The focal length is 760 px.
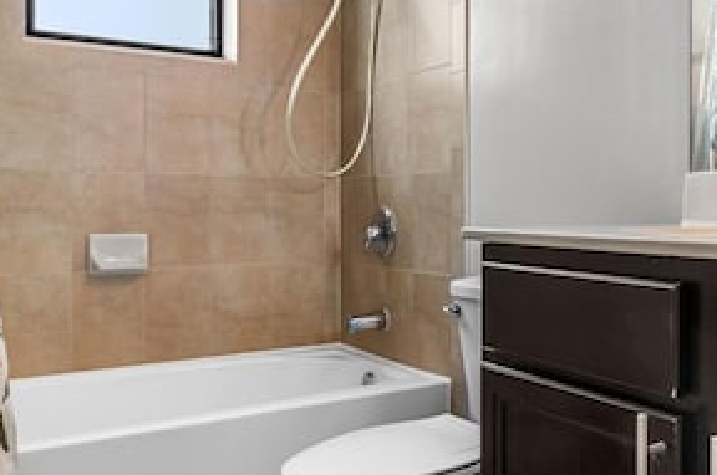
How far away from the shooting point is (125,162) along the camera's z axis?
2.43m

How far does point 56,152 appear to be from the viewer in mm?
2342

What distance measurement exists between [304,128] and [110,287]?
0.82m

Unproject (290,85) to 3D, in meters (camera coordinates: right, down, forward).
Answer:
(-0.22, -0.53, 2.67)

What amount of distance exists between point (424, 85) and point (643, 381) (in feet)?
4.97

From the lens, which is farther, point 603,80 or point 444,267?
point 444,267

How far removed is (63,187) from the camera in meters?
2.35

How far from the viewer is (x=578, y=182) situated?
5.58 ft

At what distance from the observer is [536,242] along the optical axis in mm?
1091

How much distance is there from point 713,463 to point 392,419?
4.56 ft

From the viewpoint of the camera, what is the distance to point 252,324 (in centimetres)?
262

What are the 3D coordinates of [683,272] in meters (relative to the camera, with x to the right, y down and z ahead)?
(0.38, 0.04, 0.85)

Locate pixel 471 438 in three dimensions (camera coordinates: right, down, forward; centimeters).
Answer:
(26, 44, 167)

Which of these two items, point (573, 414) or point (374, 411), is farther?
point (374, 411)

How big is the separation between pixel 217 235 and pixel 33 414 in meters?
0.72

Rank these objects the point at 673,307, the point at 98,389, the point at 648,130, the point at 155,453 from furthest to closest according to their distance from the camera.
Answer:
the point at 98,389
the point at 155,453
the point at 648,130
the point at 673,307

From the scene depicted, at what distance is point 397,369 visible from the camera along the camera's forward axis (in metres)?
2.38

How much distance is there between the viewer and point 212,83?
2.54 metres

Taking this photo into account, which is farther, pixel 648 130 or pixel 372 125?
pixel 372 125

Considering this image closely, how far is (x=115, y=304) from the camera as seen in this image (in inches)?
95.3

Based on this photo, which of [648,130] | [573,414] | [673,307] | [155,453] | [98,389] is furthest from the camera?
[98,389]

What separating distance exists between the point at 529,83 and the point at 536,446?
3.41 ft

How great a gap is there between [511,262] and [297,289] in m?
1.61
